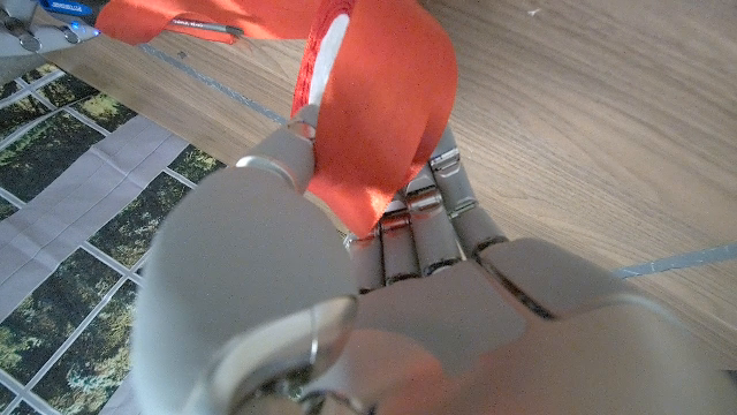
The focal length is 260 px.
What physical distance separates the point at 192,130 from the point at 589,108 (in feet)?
2.156

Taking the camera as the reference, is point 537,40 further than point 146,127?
No

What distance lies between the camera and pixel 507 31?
17.6cm

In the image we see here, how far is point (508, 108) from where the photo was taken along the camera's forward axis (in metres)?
0.215

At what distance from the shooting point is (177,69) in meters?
0.402

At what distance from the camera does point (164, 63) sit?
40.8 centimetres

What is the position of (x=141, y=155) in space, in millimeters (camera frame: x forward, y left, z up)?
(600, 519, 127)

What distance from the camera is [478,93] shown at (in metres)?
0.217

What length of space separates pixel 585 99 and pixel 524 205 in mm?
122

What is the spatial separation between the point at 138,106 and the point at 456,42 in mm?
729

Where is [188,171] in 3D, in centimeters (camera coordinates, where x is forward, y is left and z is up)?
(60.5, 41.2, 9.4)

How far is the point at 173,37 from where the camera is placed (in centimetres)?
34.6

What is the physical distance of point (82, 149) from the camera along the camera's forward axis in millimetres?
578

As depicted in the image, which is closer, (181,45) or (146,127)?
(181,45)

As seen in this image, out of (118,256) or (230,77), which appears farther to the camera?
(118,256)

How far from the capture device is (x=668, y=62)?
15.2cm

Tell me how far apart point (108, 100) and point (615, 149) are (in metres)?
0.966
